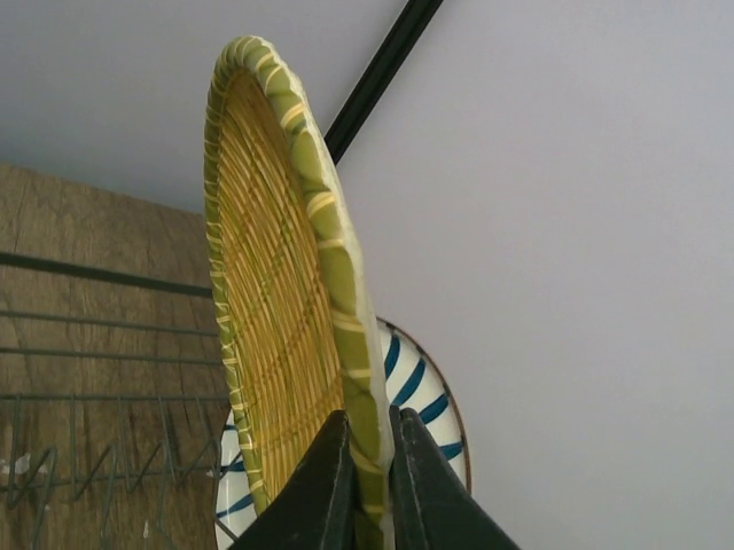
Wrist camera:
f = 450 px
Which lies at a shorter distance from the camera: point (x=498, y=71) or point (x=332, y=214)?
point (x=332, y=214)
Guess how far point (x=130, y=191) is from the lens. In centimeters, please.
~61.8cm
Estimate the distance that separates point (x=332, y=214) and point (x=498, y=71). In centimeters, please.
~52.6cm
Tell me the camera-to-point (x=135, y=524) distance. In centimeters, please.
~28.6cm
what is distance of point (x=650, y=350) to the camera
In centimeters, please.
~37.0cm
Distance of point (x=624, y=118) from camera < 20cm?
no
